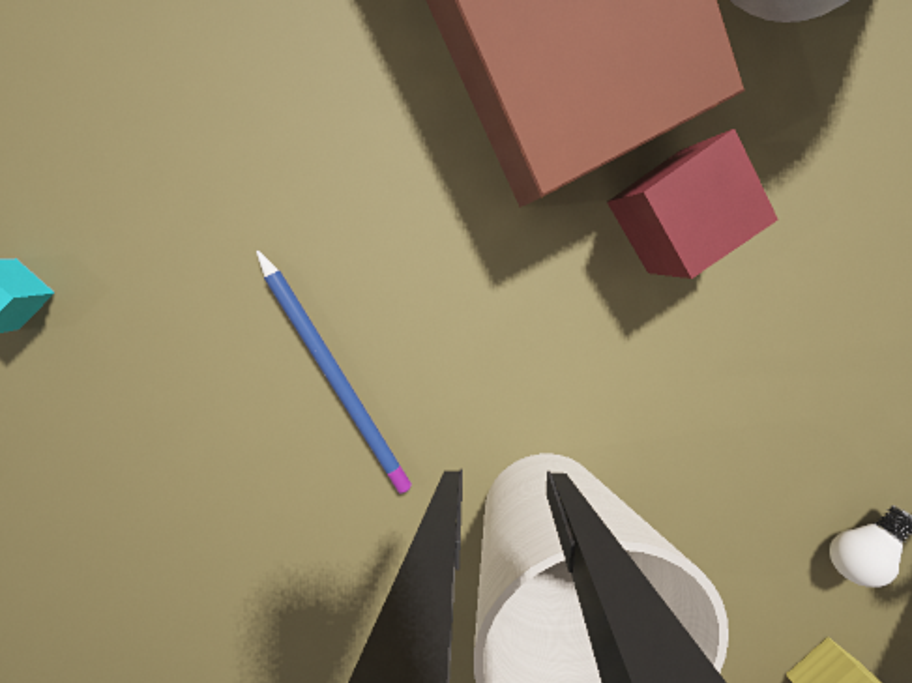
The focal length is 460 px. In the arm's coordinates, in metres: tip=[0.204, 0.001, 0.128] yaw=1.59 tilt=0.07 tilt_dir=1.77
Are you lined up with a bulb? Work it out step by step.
Bulb: at (873, 549)
Going straight down, the gripper lands at: (475, 380)
Gap right in the picture ≈ 0.197 m
Gap up in the picture ≈ -0.080 m
Picture right, in the arm's axes = (cos(yaw), sin(yaw)) = (cos(1.59), sin(1.59)) = (-0.019, 1.000)
Picture up, in the arm's axes = (-sin(yaw), cos(yaw)) = (-1.000, -0.019)
Move = gap right * picture right + gap up * picture up = 0.197 * (-0.019, 1.000) + (-0.080) * (-1.000, -0.019) = (0.076, 0.199) m
New position = tip + move = (0.204, 0.001) + (0.076, 0.199) = (0.280, 0.200) m
Length of the move = sqrt(0.076^2 + 0.199^2) = 0.213 m
Lined up (within 0.02 m)? 0.213 >= 0.02, so no
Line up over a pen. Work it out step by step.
Pen: at (334, 373)
Going straight down, the gripper lands at: (475, 380)
Gap right in the picture ≈ -0.063 m
Gap up in the picture ≈ 0.005 m
Picture right, in the arm's axes = (cos(yaw), sin(yaw)) = (cos(1.59), sin(1.59)) = (-0.019, 1.000)
Picture up, in the arm's axes = (-sin(yaw), cos(yaw)) = (-1.000, -0.019)
Move = gap right * picture right + gap up * picture up = -0.063 * (-0.019, 1.000) + 0.005 * (-1.000, -0.019) = (-0.004, -0.063) m
New position = tip + move = (0.204, 0.001) + (-0.004, -0.063) = (0.200, -0.062) m
Length of the move = sqrt((-0.004)^2 + (-0.063)^2) = 0.063 m
Lined up before moving (within 0.02 m)? 0.063 >= 0.02, so no
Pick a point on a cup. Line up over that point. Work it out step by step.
Cup: at (545, 610)
Going straight down, the gripper lands at: (475, 380)
Gap right in the picture ≈ 0.031 m
Gap up in the picture ≈ -0.097 m
Picture right, in the arm's axes = (cos(yaw), sin(yaw)) = (cos(1.59), sin(1.59)) = (-0.019, 1.000)
Picture up, in the arm's axes = (-sin(yaw), cos(yaw)) = (-1.000, -0.019)
Move = gap right * picture right + gap up * picture up = 0.031 * (-0.019, 1.000) + (-0.097) * (-1.000, -0.019) = (0.096, 0.033) m
New position = tip + move = (0.204, 0.001) + (0.096, 0.033) = (0.300, 0.034) m
Length of the move = sqrt(0.096^2 + 0.033^2) = 0.102 m
Lined up before moving (within 0.02 m)? 0.102 >= 0.02, so no
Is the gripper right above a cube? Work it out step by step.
Cube: at (693, 208)
Going straight down, the gripper lands at: (475, 380)
Gap right in the picture ≈ 0.074 m
Gap up in the picture ≈ 0.076 m
Picture right, in the arm's axes = (cos(yaw), sin(yaw)) = (cos(1.59), sin(1.59)) = (-0.019, 1.000)
Picture up, in the arm's axes = (-sin(yaw), cos(yaw)) = (-1.000, -0.019)
Move = gap right * picture right + gap up * picture up = 0.074 * (-0.019, 1.000) + 0.076 * (-1.000, -0.019) = (-0.077, 0.073) m
New position = tip + move = (0.204, 0.001) + (-0.077, 0.073) = (0.127, 0.074) m
Length of the move = sqrt((-0.077)^2 + 0.073^2) = 0.106 m
Lined up (within 0.02 m)? 0.106 >= 0.02, so no
